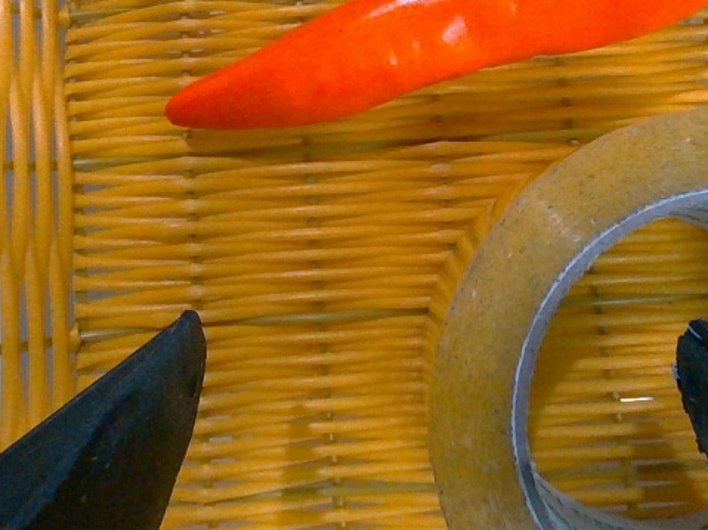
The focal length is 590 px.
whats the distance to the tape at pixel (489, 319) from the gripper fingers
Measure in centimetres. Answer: Approximately 1.0 centimetres
